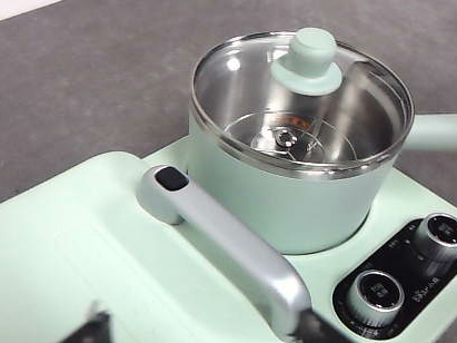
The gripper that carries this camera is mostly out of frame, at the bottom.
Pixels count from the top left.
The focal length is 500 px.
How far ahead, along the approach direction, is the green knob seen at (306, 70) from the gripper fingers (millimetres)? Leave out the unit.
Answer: 240
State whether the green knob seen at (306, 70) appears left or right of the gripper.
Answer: right
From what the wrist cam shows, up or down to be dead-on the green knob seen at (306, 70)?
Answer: up
